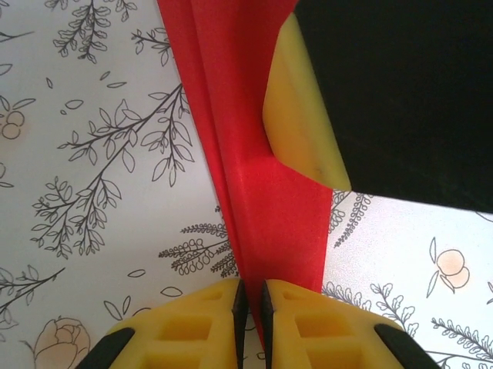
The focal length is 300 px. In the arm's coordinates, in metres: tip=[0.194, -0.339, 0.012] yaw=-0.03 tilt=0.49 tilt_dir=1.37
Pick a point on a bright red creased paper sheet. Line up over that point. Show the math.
Bright red creased paper sheet: pixel (276, 211)
Where the gripper would land: (254, 294)
Gap right in the image ≈ 0.007 m
Gap up in the image ≈ 0.026 m
Image right, in the arm's axes = (cos(yaw), sin(yaw)) = (cos(-0.03), sin(-0.03)) = (1.000, -0.030)
Image up, in the arm's axes = (-sin(yaw), cos(yaw)) = (0.030, 1.000)
Move = gap right × image right + gap up × image up = 0.007 × (1.000, -0.030) + 0.026 × (0.030, 1.000) = (0.008, 0.026) m
New position = tip + move = (0.194, -0.339) + (0.008, 0.026) = (0.202, -0.313) m
Length of the move = √(0.008² + 0.026²) = 0.027 m
Lined up before the move (within 0.02 m)? 0.027 ≥ 0.02, so no
